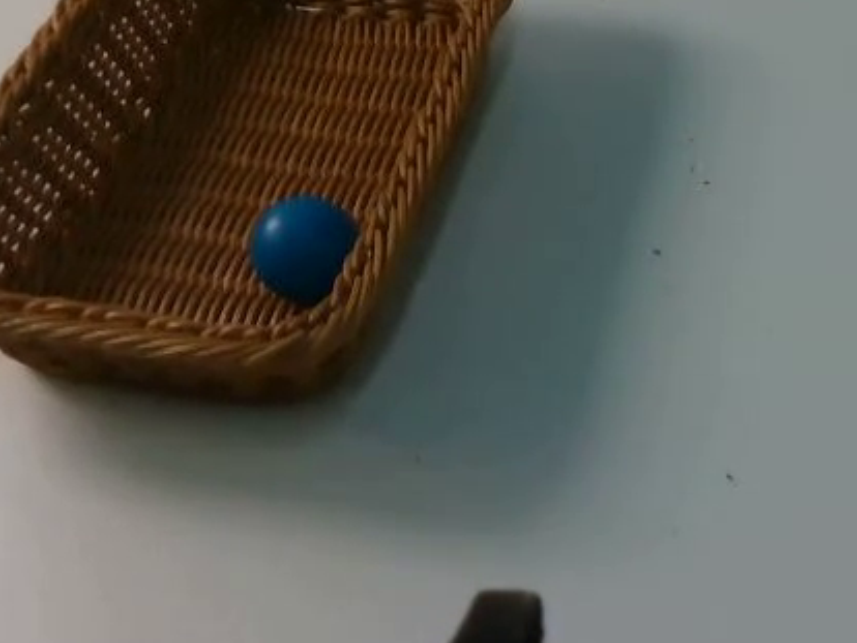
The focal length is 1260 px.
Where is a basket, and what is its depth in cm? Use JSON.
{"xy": [222, 123], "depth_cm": 59.5}
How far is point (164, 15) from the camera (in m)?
0.601
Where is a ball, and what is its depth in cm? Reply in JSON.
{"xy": [303, 247], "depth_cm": 48.7}
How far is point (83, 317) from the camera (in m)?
0.442
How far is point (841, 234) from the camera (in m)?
0.529
